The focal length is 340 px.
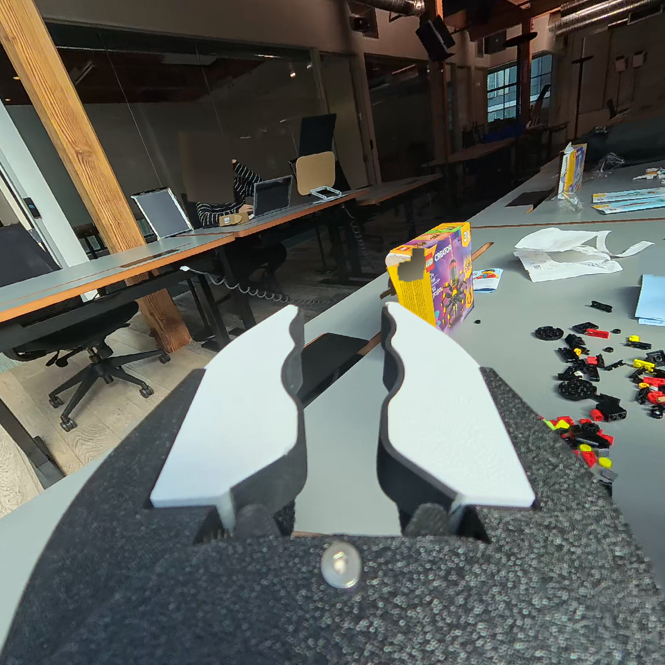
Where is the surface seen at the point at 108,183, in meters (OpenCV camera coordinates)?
(-1.309, -0.875, 2.031)

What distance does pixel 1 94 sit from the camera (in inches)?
106.21

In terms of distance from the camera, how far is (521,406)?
8.0 cm

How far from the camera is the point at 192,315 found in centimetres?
316.2

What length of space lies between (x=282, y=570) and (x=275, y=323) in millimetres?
74

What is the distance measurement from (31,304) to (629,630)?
1.60 m

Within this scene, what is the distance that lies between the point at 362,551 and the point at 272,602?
14 millimetres

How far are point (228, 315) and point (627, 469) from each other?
2.82 meters

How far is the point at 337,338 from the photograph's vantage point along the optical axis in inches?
21.86

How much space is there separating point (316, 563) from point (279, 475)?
0.02m

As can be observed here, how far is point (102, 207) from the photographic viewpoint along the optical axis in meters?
2.03

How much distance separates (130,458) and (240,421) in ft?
0.07

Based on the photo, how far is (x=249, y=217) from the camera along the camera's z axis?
2.11 m

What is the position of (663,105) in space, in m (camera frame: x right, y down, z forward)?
(3.159, -2.171, 3.110)

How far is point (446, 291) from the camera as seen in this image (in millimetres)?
452

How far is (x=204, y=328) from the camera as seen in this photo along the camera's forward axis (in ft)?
8.71

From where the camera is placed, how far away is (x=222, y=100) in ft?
12.80

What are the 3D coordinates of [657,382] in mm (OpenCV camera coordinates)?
(316, 48, 318)
